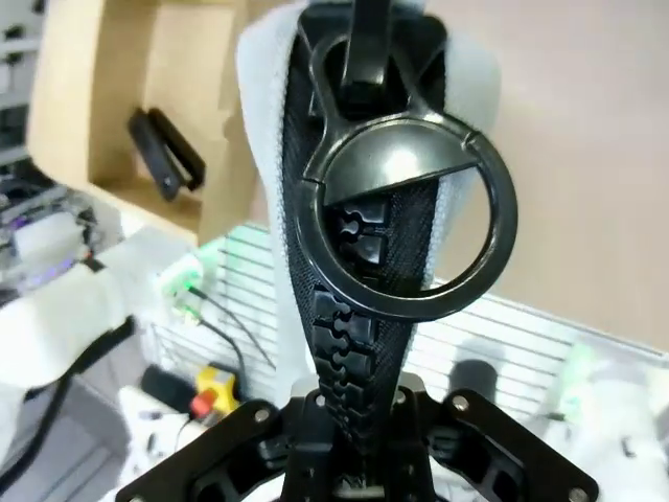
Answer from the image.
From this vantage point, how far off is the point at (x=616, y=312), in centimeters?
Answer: approximately 30.6 cm
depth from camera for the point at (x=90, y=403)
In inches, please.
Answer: approximately 97.5 in
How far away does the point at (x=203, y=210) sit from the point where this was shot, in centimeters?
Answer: approximately 32.6 cm
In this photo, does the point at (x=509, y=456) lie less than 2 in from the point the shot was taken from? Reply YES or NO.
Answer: NO
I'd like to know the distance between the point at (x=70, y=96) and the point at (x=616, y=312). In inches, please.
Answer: approximately 25.2 in
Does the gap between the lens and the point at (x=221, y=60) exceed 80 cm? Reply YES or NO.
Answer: NO
